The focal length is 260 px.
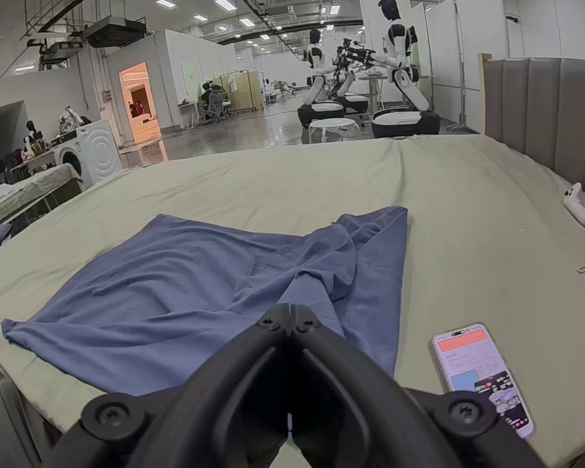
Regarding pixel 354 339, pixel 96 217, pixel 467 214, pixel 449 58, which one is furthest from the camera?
pixel 449 58

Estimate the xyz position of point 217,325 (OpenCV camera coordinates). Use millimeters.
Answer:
(-86, 109, 282)

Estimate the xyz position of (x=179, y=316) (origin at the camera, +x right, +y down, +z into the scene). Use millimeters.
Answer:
(-144, 110, 302)

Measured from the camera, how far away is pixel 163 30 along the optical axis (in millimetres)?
5055

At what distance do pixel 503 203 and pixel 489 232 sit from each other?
0.138 m

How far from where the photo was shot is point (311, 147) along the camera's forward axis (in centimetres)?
102.3

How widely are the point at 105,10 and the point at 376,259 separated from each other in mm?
9566

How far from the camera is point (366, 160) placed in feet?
2.579

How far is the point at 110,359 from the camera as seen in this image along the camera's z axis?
24.9 centimetres

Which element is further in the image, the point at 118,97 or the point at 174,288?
the point at 118,97

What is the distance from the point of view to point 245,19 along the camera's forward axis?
629.1cm

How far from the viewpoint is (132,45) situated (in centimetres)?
521.8

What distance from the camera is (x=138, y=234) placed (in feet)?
1.768

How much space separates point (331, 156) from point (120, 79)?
854.9 centimetres

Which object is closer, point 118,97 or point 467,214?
point 467,214

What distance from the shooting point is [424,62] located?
3.262m

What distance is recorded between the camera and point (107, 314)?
32.4 cm

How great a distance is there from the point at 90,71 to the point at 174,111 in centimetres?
306.5

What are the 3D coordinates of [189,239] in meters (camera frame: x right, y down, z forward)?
(-0.207, 0.014, 0.492)

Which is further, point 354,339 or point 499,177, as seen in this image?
point 499,177

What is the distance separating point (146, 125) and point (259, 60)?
4245 mm

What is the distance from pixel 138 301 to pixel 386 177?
0.623 m

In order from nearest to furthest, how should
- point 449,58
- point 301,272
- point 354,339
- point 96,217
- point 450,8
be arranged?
1. point 354,339
2. point 301,272
3. point 96,217
4. point 450,8
5. point 449,58
